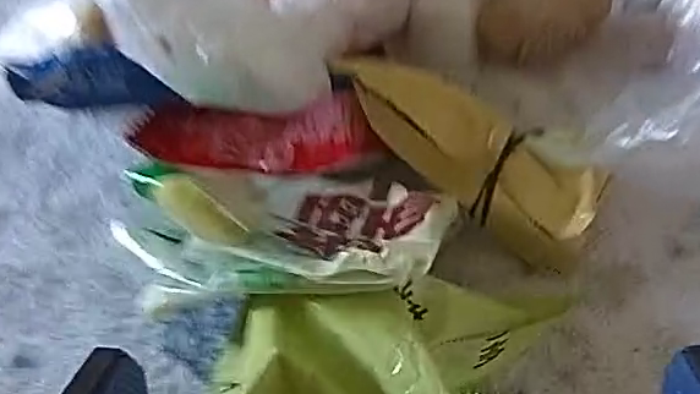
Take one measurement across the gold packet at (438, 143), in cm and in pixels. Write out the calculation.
True size ≈ 6.4 cm
Edge pixels: (353, 92), (588, 233)
Size in the image = √((588 − 353)² + (233 − 92)²) = 274 px
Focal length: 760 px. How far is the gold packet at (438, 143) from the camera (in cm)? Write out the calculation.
Distance = focal length × true size / size in the image = 760 × 6.4 / 274 = 17.8 cm
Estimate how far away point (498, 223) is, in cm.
17.7
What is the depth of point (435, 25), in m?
0.224
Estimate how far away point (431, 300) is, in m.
0.141
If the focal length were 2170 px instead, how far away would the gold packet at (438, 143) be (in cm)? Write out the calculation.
Distance = focal length × true size / size in the image = 2170 × 6.4 / 274 = 50.7 cm
